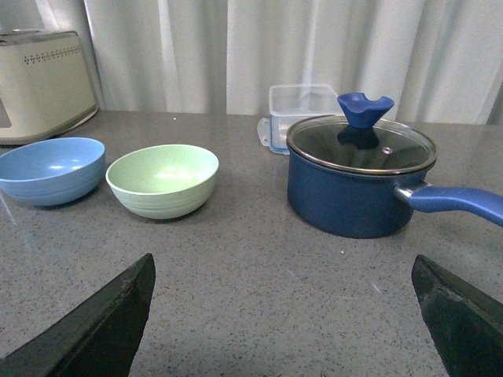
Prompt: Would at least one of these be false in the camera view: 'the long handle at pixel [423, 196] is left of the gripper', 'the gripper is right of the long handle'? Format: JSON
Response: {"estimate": "yes"}

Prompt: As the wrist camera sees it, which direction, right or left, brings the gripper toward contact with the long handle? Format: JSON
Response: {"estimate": "right"}

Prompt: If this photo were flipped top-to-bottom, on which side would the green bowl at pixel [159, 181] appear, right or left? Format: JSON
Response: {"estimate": "left"}

